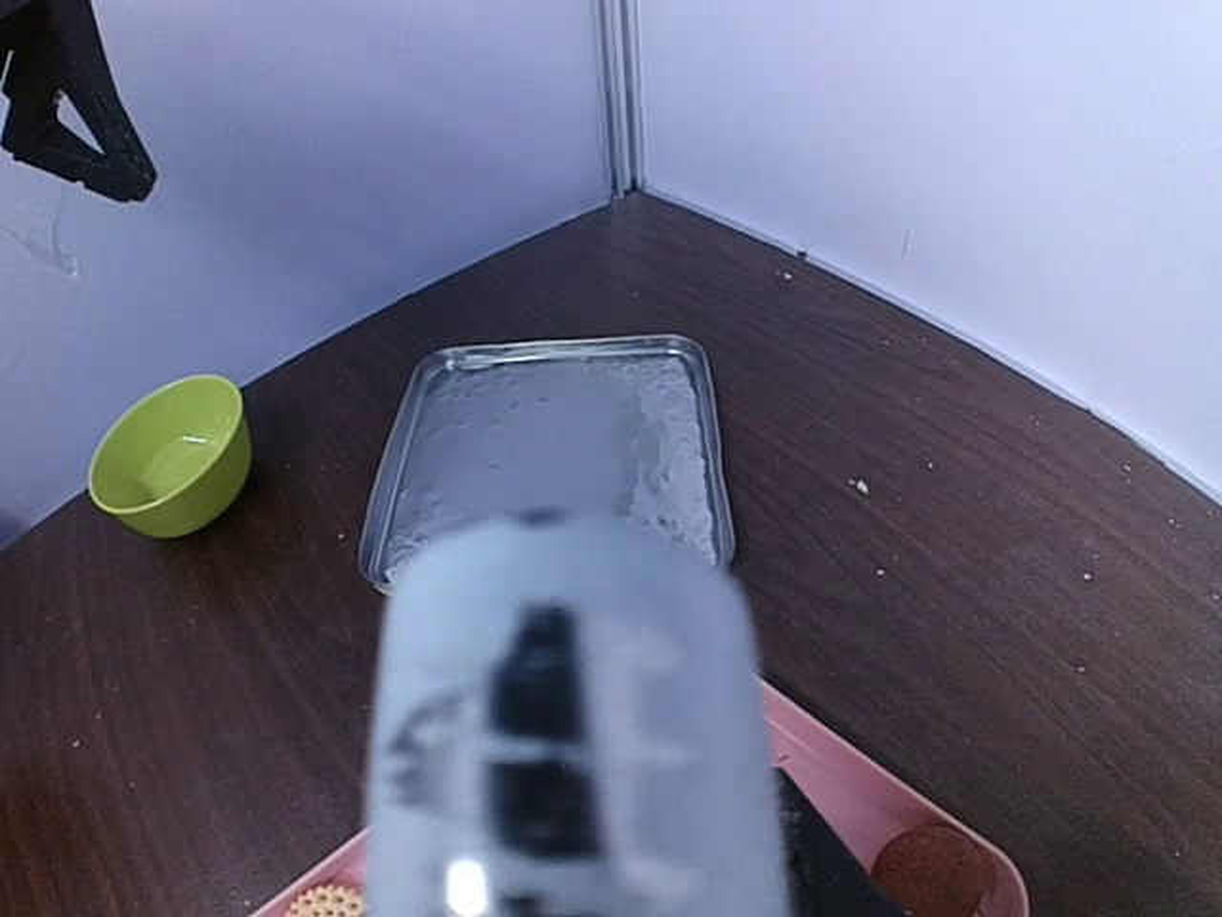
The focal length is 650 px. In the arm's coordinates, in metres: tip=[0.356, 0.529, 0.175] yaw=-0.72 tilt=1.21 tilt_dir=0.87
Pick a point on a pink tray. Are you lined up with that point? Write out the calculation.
Pink tray: pixel (860, 797)
Going straight down, the gripper lands at: (656, 903)
Error right in the picture ≈ 0.082 m
Error up in the picture ≈ 0.035 m
Picture right, in the arm's axes = (cos(yaw), sin(yaw)) = (cos(-0.72), sin(-0.72)) = (0.752, -0.659)
Picture up, in the arm's axes = (-sin(yaw), cos(yaw)) = (0.659, 0.752)
Move = error right × picture right + error up × picture up = 0.082 × (0.752, -0.659) + 0.035 × (0.659, 0.752) = (0.085, -0.028) m
New position = tip + move = (0.356, 0.529) + (0.085, -0.028) = (0.441, 0.501) m
Length of the move = √(0.085² + (-0.028)²) = 0.089 m
Lined up (within 0.02 m)? 0.089 ≥ 0.02, so no
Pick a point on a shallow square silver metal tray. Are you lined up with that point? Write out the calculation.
Shallow square silver metal tray: pixel (600, 425)
Going straight down, the gripper lands at: (656, 903)
Error right in the picture ≈ -0.023 m
Error up in the picture ≈ 0.250 m
Picture right, in the arm's axes = (cos(yaw), sin(yaw)) = (cos(-0.72), sin(-0.72)) = (0.752, -0.659)
Picture up, in the arm's axes = (-sin(yaw), cos(yaw)) = (0.659, 0.752)
Move = error right × picture right + error up × picture up = -0.023 × (0.752, -0.659) + 0.250 × (0.659, 0.752) = (0.147, 0.203) m
New position = tip + move = (0.356, 0.529) + (0.147, 0.203) = (0.503, 0.732) m
Length of the move = √(0.147² + 0.203²) = 0.251 m
Lined up (within 0.02 m)? 0.251 ≥ 0.02, so no
